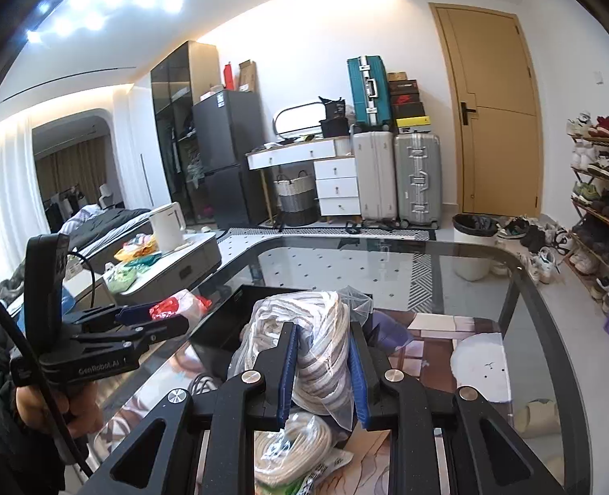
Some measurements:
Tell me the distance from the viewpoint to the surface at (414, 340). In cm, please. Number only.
27.5
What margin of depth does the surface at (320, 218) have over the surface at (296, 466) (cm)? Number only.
213.2
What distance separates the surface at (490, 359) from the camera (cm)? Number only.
21.0
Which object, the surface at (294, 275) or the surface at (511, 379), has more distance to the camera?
surface at (294, 275)
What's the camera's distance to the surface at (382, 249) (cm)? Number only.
56.2
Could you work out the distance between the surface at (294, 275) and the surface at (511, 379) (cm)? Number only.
43.1
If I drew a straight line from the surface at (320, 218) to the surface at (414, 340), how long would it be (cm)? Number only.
203.0
